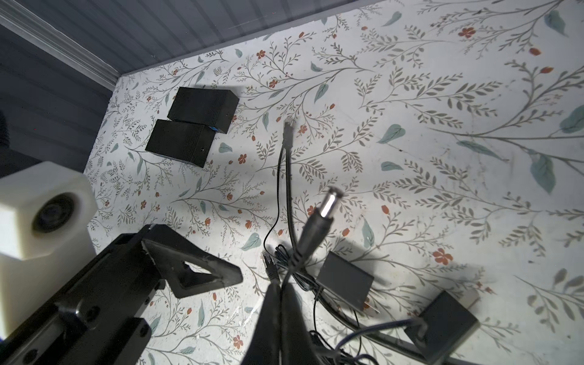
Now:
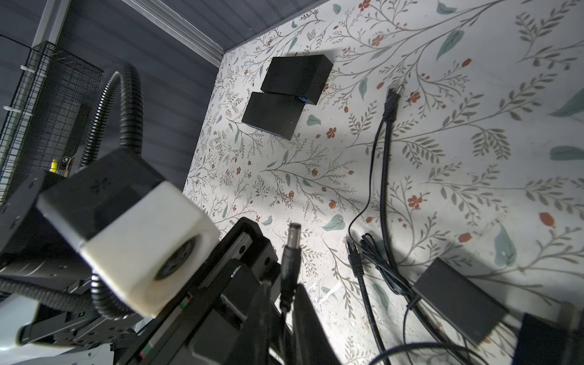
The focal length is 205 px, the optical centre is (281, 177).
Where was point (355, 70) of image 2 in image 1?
[258, 106]
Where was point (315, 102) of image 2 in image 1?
[225, 131]
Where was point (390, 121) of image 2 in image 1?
[288, 148]
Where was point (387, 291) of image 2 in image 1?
[300, 291]
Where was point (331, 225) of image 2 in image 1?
[248, 245]
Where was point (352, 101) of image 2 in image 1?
[258, 131]
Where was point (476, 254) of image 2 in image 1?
[353, 242]
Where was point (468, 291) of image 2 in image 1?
[350, 271]
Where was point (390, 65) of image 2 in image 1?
[284, 104]
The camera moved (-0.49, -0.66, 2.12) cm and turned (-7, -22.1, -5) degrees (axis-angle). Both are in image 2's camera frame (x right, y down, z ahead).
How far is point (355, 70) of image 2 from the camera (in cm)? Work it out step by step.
In image 1: (258, 106)
Lens distortion: small, but non-square pixels can throw off triangulation
Depth by eye ~ 30.2 cm
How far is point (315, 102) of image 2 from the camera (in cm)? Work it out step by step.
In image 1: (225, 131)
Lens distortion: small
Without the rotation = (225, 131) rotated by (7, 22.1, 5) degrees = (310, 104)
Shift in x = 310 - 315 = -5 px, too small to triangulate
Depth by eye ~ 33.9 cm
